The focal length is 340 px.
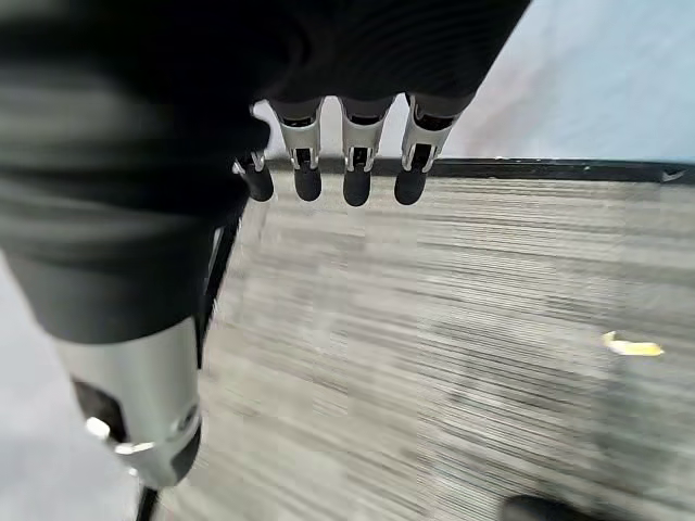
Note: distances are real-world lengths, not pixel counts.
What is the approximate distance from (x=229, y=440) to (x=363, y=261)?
0.438 metres

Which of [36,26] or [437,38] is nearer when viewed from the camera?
[36,26]

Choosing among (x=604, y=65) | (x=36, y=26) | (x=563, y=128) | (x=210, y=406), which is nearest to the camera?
(x=36, y=26)

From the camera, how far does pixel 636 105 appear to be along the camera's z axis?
0.410 m

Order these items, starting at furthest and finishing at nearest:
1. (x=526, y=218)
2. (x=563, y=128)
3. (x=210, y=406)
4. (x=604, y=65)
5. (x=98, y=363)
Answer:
(x=210, y=406), (x=526, y=218), (x=563, y=128), (x=604, y=65), (x=98, y=363)

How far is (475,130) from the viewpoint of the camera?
1.733 ft

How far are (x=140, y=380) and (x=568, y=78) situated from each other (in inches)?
21.01

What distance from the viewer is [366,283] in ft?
2.177

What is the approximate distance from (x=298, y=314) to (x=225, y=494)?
358mm

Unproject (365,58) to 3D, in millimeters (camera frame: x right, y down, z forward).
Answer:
(7, -47, 75)

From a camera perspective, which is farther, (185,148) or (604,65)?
(604,65)

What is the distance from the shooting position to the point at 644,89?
15.33 inches

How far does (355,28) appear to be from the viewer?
6.7 centimetres

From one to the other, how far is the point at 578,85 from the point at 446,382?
0.435 m

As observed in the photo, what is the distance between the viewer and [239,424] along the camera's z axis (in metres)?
0.673

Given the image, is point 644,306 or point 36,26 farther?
point 644,306

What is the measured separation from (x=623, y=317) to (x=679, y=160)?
22.2cm

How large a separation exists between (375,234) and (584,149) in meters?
0.353

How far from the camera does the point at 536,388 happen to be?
49.8 cm

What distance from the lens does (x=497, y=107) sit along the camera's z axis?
1.574 ft

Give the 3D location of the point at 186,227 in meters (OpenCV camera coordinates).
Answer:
(-0.026, -0.009, 0.061)

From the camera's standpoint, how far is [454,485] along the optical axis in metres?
0.495

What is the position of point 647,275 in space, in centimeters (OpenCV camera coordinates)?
(45.4, -0.1, 49.3)
